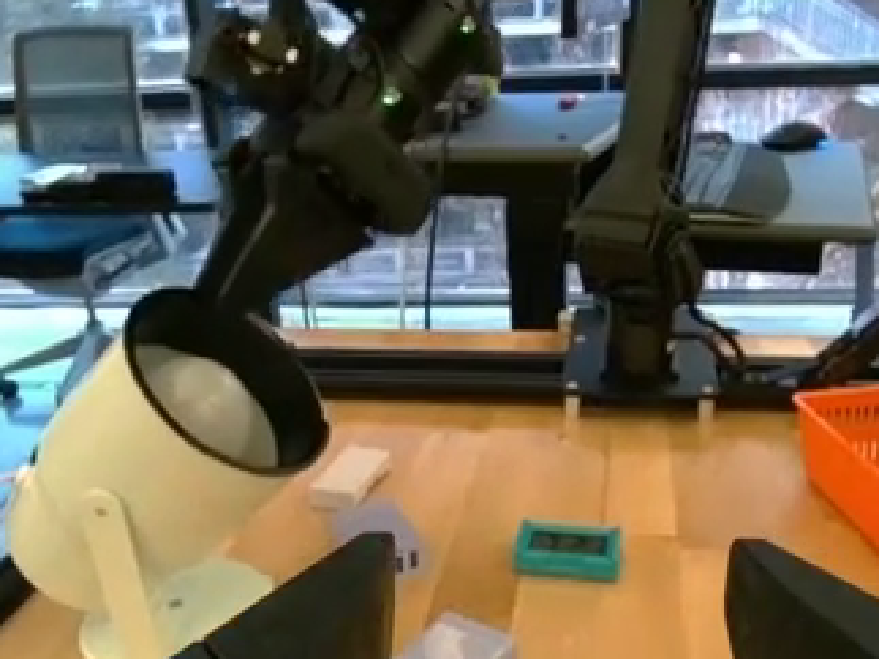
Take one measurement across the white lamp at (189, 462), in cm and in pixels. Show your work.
Real size ≈ 16.4 cm
Endpoints: (83, 610), (278, 341)
Apparent size = √((278 - 83)² + (610 - 341)²) = 332 px
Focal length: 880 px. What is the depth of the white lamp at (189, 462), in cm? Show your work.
Distance = focal length × real size / apparent size = 880 × 16.4 / 332 = 43.5 cm
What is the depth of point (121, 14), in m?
3.216
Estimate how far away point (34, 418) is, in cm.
282.7
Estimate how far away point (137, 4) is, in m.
3.194
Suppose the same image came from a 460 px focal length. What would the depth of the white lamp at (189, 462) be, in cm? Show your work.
Distance = focal length × real size / apparent size = 460 × 16.4 / 332 = 22.7 cm
